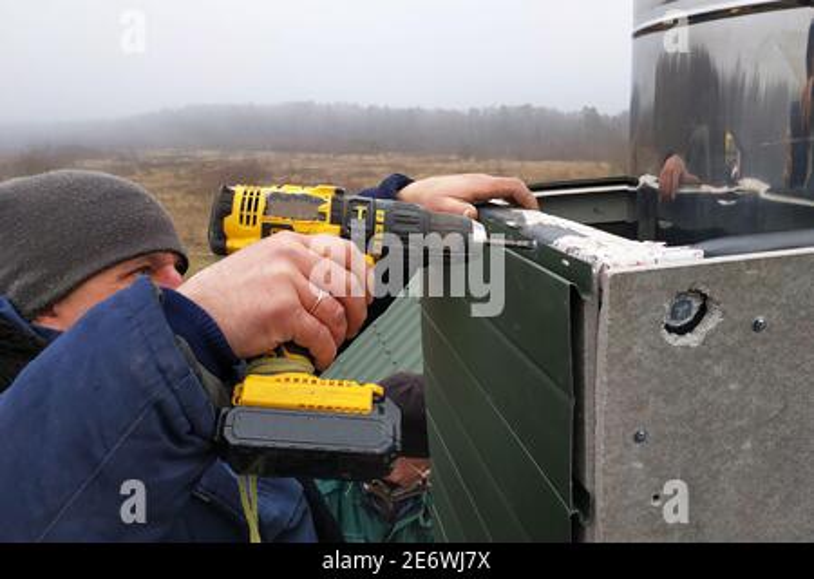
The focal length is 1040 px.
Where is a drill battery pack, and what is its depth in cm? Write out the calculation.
Position in the image: (312, 442)
Edges: (219, 442), (400, 442)
Size in the image = 400 - 219 = 181 px
Physical size: about 12.0 cm
Distance from the camera = focal length * physical size / size in the image = 1040 * 12.0 / 181 = 69.0 cm
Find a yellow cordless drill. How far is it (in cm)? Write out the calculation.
Position in the image: (286, 377)
Edges: (304, 474), (326, 185)
Size in the image = sqrt((326 - 304)^2 + (474 - 185)^2) = 290 px
Physical size: about 20.0 cm
Distance from the camera = focal length * physical size / size in the image = 1040 * 20.0 / 290 = 71.7 cm
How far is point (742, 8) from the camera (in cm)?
100.7
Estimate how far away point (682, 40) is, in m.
1.092
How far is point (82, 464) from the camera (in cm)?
60.8
